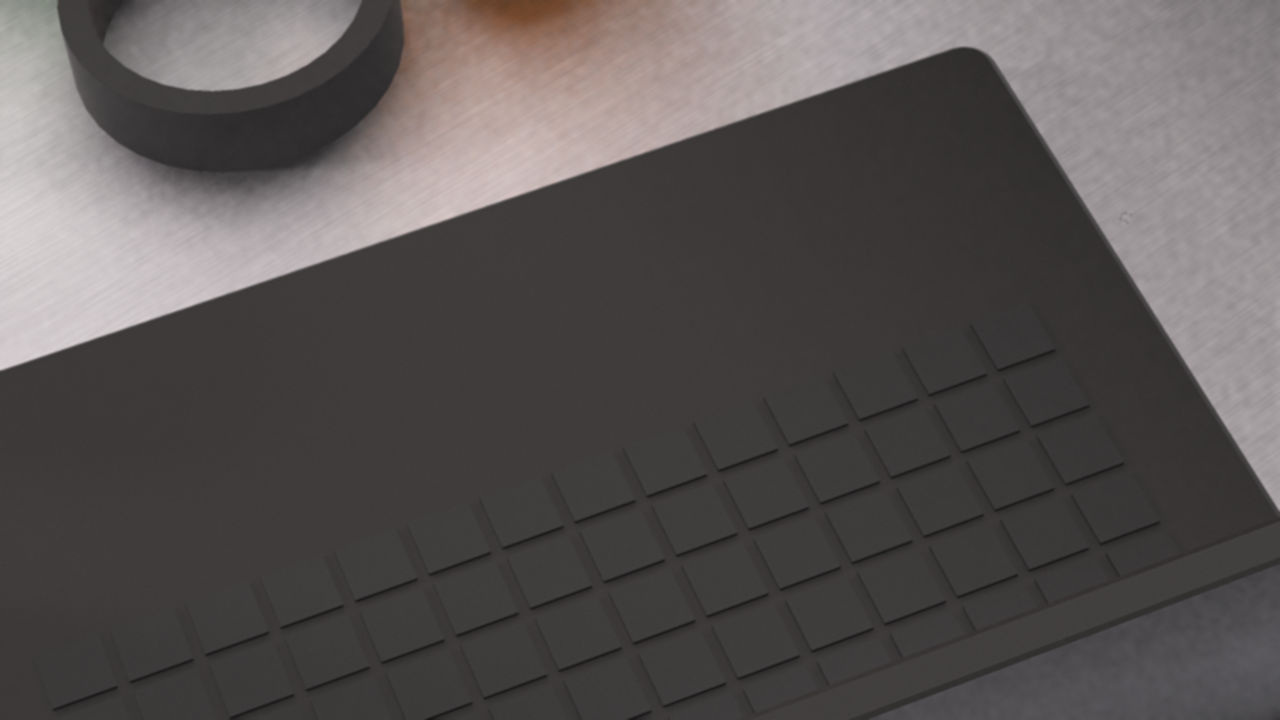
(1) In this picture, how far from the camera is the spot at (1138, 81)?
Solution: 94.1 cm, roughly.
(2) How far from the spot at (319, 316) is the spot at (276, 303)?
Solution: Around 1.2 cm.
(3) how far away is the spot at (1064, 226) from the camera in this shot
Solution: Close to 89.7 cm.
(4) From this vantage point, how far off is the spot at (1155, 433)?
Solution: I'd say 85.7 cm.
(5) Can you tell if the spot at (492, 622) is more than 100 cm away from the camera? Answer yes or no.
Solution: No.
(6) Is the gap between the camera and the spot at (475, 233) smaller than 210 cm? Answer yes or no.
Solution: Yes.
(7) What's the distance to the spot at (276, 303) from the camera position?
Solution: Around 89.3 cm.
